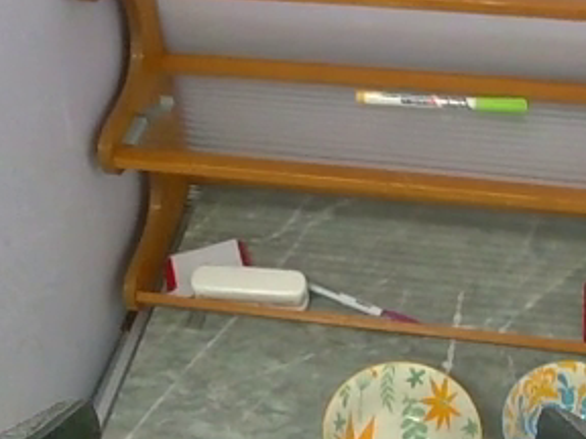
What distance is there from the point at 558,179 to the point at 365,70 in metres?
0.21

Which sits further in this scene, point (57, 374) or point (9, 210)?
point (57, 374)

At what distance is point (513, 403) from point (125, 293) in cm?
35.8

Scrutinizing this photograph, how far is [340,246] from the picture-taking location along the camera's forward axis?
0.79 metres

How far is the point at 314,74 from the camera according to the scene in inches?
28.48

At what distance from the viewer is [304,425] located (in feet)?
2.17

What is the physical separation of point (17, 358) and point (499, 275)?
1.429ft

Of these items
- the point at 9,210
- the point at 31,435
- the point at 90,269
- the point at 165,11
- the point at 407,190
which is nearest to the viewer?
the point at 31,435

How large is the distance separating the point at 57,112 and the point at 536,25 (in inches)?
15.08

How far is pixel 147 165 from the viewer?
0.67 m

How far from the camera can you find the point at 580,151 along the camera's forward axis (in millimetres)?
725

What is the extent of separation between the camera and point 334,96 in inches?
29.14

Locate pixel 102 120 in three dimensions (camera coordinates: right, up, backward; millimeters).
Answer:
(-159, 81, -686)

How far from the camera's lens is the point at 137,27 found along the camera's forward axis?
27.84 inches

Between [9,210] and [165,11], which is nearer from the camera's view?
[9,210]

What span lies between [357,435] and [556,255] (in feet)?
0.92

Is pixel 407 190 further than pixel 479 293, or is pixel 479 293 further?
pixel 479 293

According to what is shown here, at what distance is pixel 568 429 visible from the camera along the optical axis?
0.12 meters

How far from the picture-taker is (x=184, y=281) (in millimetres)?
748

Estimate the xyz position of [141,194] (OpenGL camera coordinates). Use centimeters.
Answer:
(-14.5, 2.3, -77.9)

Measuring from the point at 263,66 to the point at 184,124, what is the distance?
112 mm

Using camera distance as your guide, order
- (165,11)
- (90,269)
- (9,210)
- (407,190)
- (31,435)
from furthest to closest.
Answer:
(165,11)
(90,269)
(407,190)
(9,210)
(31,435)

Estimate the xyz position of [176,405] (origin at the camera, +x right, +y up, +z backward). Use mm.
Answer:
(-102, -162, -682)
